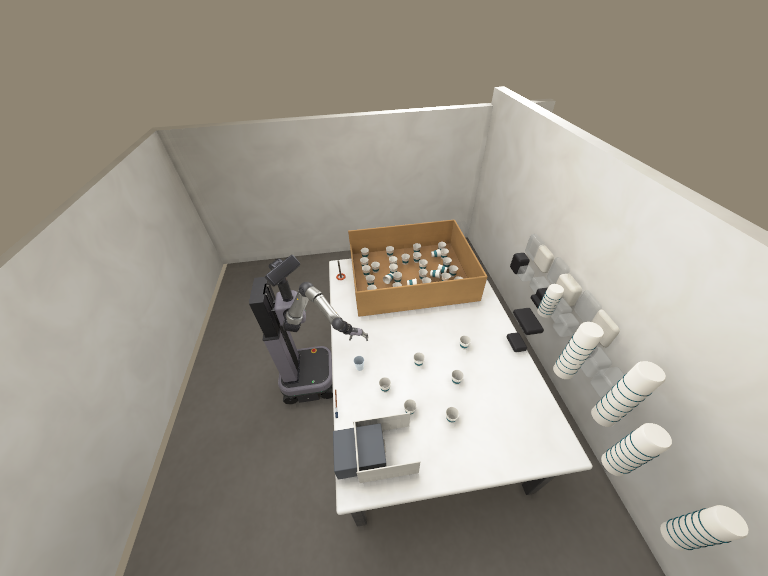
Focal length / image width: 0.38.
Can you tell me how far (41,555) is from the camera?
150.0cm

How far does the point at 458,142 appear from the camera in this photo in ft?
10.99

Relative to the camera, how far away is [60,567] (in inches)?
62.20

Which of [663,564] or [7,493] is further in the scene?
[663,564]

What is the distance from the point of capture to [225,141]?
3018 millimetres

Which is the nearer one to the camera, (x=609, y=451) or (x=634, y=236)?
(x=609, y=451)

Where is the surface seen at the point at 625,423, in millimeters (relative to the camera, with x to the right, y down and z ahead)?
(1527, 857, 1975)

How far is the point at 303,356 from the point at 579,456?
6.634 ft

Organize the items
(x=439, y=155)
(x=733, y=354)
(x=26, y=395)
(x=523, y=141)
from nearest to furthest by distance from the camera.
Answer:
(x=733, y=354), (x=26, y=395), (x=523, y=141), (x=439, y=155)

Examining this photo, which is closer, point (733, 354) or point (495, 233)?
point (733, 354)

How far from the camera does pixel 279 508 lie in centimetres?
210.4

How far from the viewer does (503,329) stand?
2.21 m

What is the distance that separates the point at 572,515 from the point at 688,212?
1.93m

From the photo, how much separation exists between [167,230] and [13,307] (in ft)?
4.91

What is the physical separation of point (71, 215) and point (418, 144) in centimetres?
287.3

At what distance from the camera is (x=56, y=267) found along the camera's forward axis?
5.747ft

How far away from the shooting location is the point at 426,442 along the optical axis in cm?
167.9

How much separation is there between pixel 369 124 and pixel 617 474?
10.659 feet

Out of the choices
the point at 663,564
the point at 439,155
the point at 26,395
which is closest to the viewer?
the point at 26,395

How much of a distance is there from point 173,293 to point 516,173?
3317mm

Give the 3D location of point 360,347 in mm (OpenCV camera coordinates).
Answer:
(-160, 406, 2129)

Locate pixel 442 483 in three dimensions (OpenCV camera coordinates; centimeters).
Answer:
(28.9, 96.4, 154.0)

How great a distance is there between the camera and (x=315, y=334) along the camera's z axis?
3145 mm
